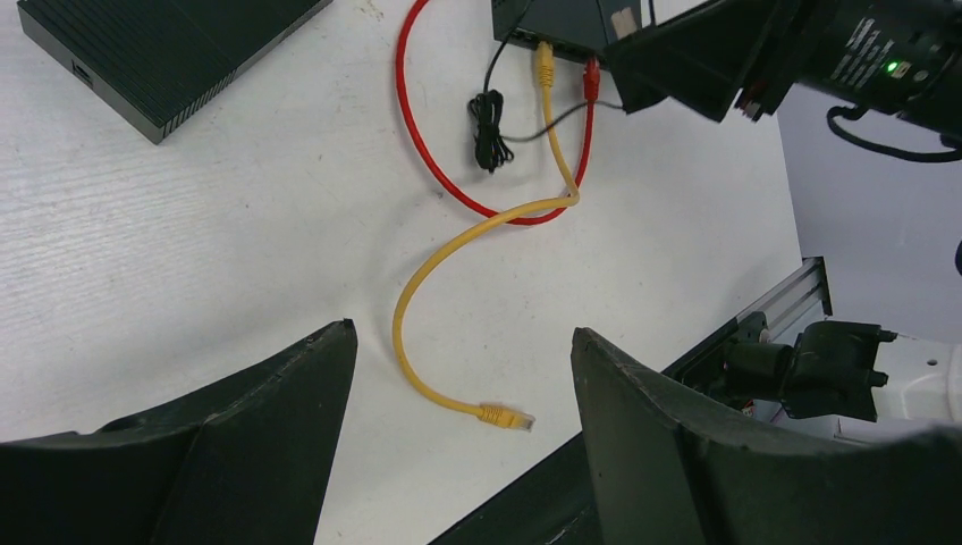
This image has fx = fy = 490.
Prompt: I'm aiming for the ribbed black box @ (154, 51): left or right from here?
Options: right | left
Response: left

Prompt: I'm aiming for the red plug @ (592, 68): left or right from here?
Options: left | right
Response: right

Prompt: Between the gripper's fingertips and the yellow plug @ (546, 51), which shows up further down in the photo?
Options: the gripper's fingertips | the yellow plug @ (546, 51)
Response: the gripper's fingertips

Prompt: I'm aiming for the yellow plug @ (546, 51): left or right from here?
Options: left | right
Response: right

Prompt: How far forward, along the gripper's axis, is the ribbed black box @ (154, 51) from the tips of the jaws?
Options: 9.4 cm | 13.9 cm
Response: 13.9 cm

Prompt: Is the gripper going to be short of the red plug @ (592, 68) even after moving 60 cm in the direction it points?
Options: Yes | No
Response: No

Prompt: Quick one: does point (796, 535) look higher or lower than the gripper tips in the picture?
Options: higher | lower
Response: lower

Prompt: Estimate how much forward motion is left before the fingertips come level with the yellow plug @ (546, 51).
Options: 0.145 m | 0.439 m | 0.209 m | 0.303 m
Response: 0.303 m

